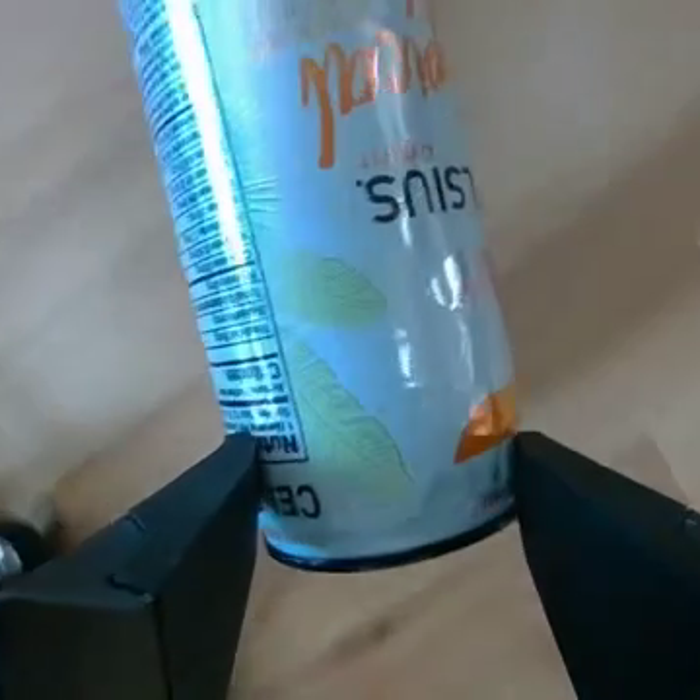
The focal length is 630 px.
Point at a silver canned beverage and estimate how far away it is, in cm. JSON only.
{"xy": [310, 139], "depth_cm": 9.3}
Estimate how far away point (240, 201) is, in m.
0.097
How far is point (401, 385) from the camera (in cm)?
9.6
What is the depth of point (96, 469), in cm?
18.0
